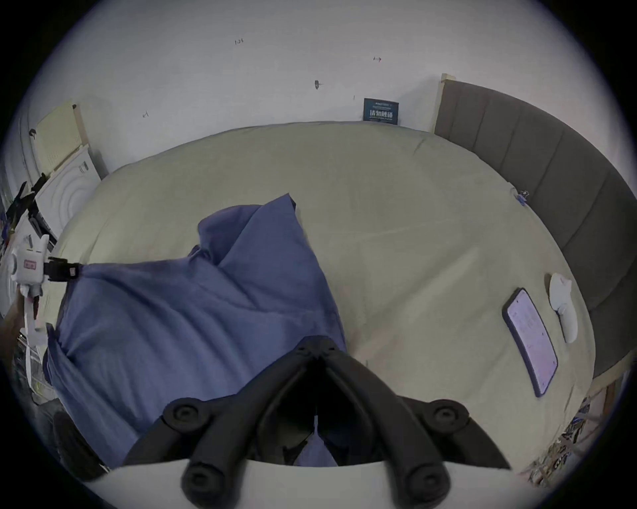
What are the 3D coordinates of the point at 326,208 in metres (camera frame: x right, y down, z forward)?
(0.012, -0.068, 0.272)

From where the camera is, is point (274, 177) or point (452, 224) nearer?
point (452, 224)

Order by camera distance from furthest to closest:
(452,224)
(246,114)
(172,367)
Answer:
(246,114) > (452,224) > (172,367)

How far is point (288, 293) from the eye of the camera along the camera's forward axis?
0.599ft

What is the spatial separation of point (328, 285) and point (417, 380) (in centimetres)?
13.2

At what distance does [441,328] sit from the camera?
159mm

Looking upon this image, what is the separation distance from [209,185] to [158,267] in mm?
217

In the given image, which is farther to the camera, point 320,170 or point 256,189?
point 320,170

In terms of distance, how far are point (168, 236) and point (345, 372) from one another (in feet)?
1.059

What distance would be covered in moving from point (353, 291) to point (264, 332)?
0.318ft

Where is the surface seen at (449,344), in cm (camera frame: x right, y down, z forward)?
(13.3, 9.2, 14.8)

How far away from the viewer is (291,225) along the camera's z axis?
0.234 m

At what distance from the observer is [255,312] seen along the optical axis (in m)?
0.171

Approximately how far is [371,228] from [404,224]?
0.171 feet

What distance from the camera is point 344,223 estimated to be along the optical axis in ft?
0.825

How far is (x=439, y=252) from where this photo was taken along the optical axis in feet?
0.707

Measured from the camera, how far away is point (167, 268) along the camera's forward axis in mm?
201

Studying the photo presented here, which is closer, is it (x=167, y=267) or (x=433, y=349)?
(x=433, y=349)

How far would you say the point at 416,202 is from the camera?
0.920ft

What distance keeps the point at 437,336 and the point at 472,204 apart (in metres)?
0.277

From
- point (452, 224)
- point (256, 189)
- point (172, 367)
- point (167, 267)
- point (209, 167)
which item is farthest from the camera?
point (209, 167)

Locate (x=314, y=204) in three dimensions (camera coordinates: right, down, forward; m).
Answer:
(-0.007, -0.077, 0.280)

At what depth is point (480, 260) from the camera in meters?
0.204
